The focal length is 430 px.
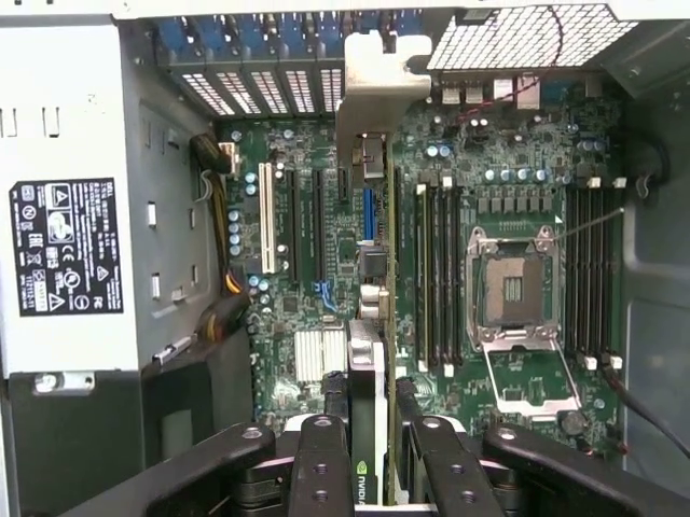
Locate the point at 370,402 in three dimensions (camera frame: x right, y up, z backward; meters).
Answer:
(0.008, -0.043, -0.131)

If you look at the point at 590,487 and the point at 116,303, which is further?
the point at 116,303

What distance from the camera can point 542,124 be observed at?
0.340 meters

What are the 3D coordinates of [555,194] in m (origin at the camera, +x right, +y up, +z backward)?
(0.173, 0.057, -0.344)

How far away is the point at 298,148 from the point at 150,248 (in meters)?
0.159

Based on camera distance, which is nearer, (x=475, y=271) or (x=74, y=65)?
(x=74, y=65)

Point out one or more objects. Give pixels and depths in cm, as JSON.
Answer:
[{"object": "gpu", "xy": [368, 372], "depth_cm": 13.2}, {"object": "open CPU socket", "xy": [515, 285], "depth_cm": 34.7}]

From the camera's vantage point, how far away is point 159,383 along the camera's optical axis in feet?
0.692

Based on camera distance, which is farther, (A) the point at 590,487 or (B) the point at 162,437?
(B) the point at 162,437

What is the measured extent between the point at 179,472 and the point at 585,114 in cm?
38.0

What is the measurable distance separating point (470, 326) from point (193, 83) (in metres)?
0.270

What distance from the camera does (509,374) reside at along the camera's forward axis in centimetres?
35.3

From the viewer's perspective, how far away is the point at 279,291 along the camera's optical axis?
0.347 metres

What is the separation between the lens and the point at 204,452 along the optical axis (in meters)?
0.091

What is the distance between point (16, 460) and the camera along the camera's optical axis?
0.675 feet

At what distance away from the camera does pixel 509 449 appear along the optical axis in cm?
9.4

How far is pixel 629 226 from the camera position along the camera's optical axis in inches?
13.52

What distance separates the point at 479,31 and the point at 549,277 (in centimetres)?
20.0
